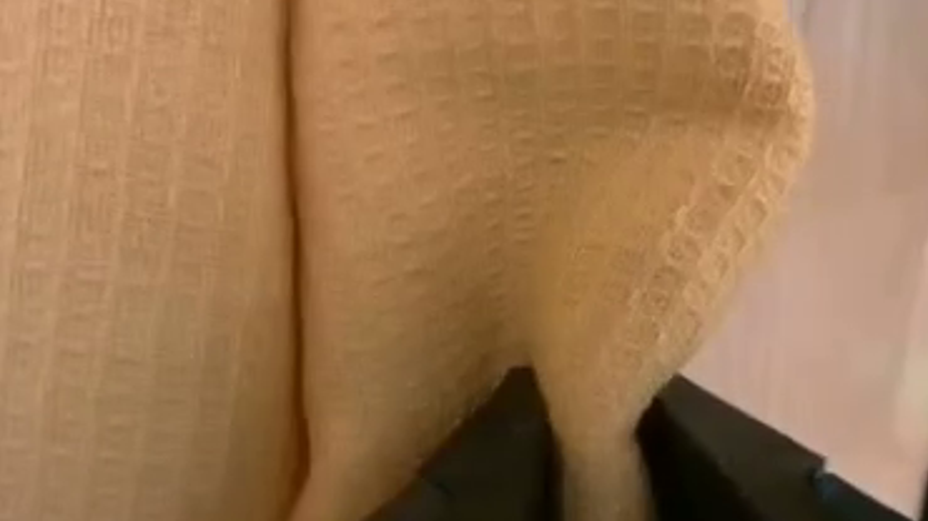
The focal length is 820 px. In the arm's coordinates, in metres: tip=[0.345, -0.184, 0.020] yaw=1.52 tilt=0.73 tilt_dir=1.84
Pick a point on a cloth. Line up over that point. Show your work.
Cloth: pixel (252, 121)
Spot straight below the gripper: (479, 383)
Offset right in the image ≈ -0.035 m
Offset up in the image ≈ 0.040 m
Image right, in the arm's axes = (cos(yaw), sin(yaw)) = (cos(1.52), sin(1.52)) = (0.051, 0.999)
Image up, in the arm's axes = (-sin(yaw), cos(yaw)) = (-0.999, 0.051)
Move = offset right × image right + offset up × image up = -0.035 × (0.051, 0.999) + 0.040 × (-0.999, 0.051) = (-0.042, -0.033) m
New position = tip + move = (0.345, -0.184) + (-0.042, -0.033) = (0.303, -0.217) m
Distance to move = √((-0.042)² + (-0.033)²) = 0.053 m
Already lined up (within 0.02 m)? 0.053 ≥ 0.02, so no
